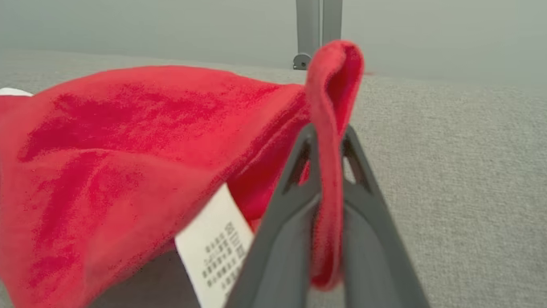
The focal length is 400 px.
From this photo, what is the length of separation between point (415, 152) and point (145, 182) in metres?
0.185

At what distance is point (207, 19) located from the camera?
659mm

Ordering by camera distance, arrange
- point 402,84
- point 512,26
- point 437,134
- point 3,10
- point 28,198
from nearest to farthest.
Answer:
point 28,198 → point 437,134 → point 402,84 → point 512,26 → point 3,10

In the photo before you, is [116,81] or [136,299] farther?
[136,299]

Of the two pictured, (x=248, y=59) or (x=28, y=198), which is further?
(x=248, y=59)

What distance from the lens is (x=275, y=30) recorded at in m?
0.640

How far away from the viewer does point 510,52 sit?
56.7 centimetres

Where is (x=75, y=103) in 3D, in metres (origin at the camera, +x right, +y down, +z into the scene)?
(-0.081, -0.021, 0.168)

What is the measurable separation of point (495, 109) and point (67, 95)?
0.300 m

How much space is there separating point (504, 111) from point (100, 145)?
29.3 cm

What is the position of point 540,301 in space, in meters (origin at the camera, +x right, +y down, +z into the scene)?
(0.126, 0.070, 0.183)

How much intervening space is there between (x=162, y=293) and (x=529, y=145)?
253 millimetres

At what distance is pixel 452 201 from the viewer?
0.756 ft

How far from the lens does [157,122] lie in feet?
0.564

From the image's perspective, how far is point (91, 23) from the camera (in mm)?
727

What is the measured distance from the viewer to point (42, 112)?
0.164 meters

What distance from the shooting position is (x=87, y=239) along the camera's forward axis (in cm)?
15.4

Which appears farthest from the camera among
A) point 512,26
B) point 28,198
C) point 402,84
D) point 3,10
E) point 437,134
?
point 3,10

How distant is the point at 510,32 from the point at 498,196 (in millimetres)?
437

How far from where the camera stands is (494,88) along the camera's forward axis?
1.111ft

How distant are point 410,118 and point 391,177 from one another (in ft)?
0.237

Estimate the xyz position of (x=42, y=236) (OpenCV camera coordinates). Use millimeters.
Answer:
(-84, 30, 156)

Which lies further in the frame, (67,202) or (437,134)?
(437,134)
